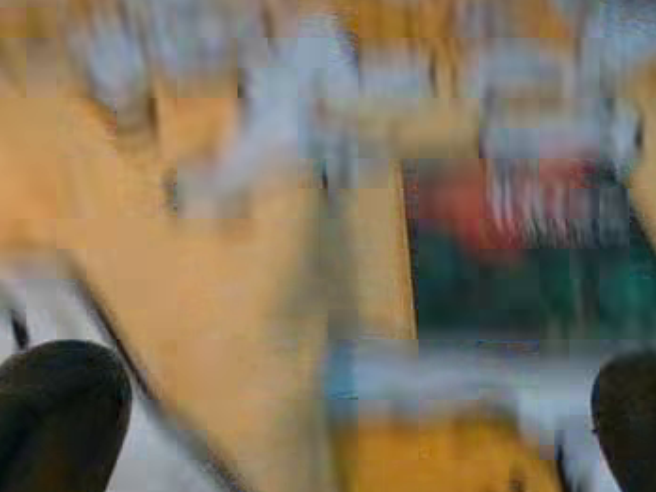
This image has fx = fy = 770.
Q1. From the camera, how far is point x=589, y=347 (cm)?
A1. 37.1 centimetres.

Q2. Between point x=25, y=117 and point x=481, y=38, which is at greater depth?
A2. Point x=481, y=38.

Q3. What is the true 3D distance from point x=25, y=117 to point x=481, y=38 (cm)?
A3. 43.3 centimetres.

Q4. Say how far point x=589, y=347 is from point x=453, y=65. (in cm)
A4. 36.7 centimetres.

Q5. i need the depth for point x=453, y=65
(in cm)
A5. 67.4 centimetres.

Q6. distance camera point x=61, y=63
(in cm)
A6. 58.6 centimetres.

Q7. From this vantage point, how far off is point x=317, y=349 (cm)?
A7. 30.4 centimetres.

Q8. Point x=174, y=27 — depth (cm)?
A8. 74.4 centimetres.

